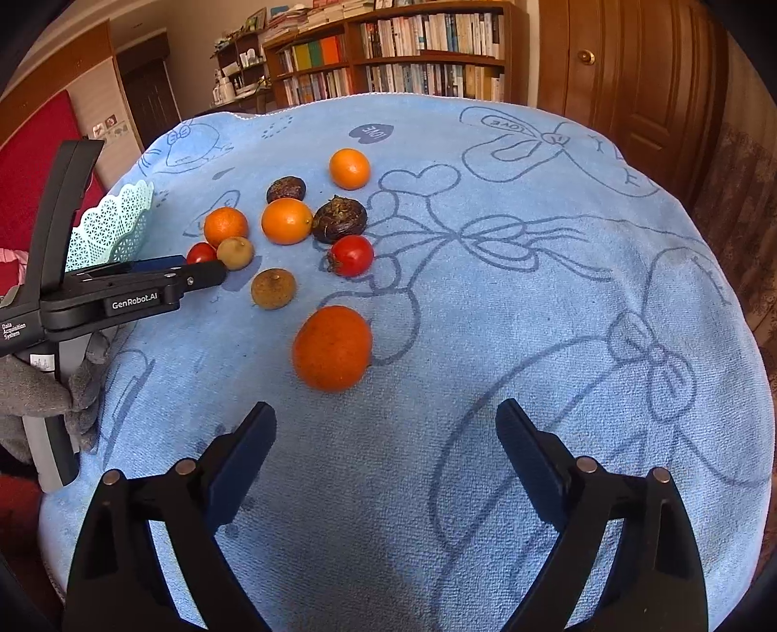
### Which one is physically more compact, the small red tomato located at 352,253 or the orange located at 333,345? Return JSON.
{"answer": "small red tomato"}

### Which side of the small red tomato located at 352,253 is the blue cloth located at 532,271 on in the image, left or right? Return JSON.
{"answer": "right"}

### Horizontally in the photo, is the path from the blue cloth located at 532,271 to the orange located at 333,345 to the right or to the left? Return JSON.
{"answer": "left"}

